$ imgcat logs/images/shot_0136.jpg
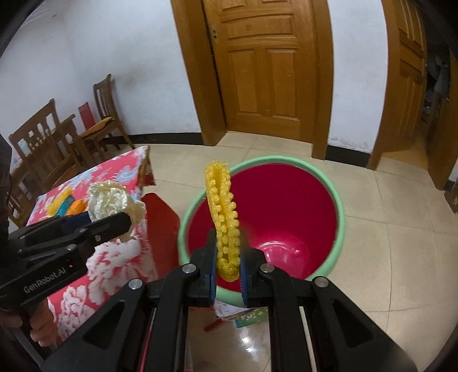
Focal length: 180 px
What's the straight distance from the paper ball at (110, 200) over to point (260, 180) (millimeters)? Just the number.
268

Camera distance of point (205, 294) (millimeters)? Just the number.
64

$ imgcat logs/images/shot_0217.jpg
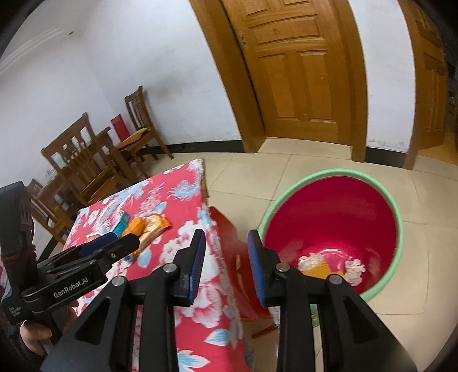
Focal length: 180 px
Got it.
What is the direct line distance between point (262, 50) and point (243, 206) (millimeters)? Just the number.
1173

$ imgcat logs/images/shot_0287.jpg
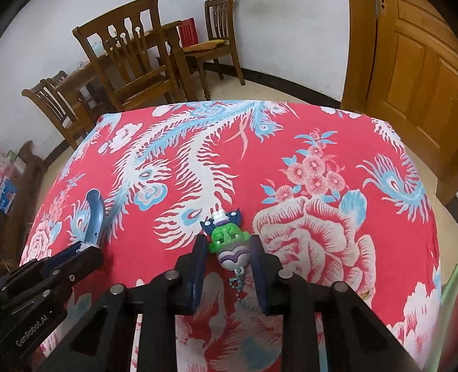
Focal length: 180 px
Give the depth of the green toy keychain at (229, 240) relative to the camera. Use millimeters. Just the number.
114

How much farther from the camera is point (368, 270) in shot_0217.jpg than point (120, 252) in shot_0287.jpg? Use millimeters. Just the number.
142

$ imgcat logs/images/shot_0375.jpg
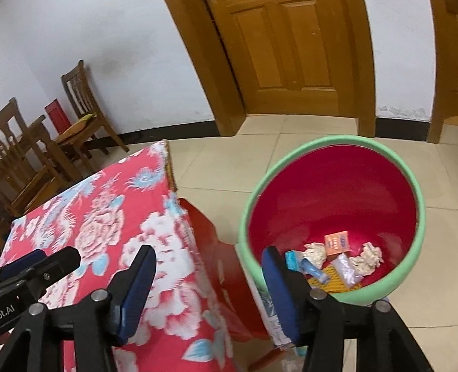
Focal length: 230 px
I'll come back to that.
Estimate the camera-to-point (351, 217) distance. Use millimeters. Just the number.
402

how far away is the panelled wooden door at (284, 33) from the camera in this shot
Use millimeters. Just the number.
1098

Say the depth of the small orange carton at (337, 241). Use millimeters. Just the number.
417

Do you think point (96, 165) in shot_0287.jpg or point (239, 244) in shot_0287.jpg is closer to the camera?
point (239, 244) in shot_0287.jpg

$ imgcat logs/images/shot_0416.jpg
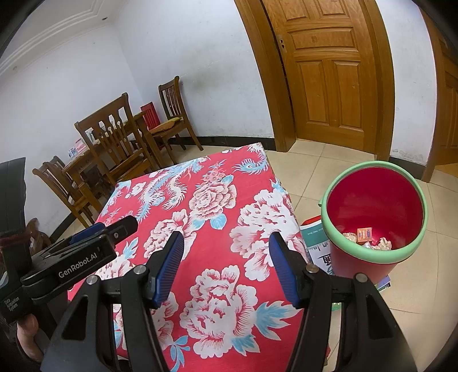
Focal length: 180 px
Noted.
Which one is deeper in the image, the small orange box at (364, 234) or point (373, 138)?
point (373, 138)

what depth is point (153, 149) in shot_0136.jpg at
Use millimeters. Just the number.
1653

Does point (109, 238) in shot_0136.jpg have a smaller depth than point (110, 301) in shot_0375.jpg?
No

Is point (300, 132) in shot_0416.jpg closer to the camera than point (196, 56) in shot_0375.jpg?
No

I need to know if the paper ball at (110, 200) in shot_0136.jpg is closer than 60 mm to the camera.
No

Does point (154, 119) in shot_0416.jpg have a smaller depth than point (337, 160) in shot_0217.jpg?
No

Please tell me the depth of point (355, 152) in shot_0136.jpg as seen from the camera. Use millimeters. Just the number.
971

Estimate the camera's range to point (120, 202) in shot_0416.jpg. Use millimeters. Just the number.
504

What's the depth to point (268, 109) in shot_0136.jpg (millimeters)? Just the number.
1288

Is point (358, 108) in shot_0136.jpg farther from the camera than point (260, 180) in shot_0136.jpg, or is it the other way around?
point (358, 108) in shot_0136.jpg

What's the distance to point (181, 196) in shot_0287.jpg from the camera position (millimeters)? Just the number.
166

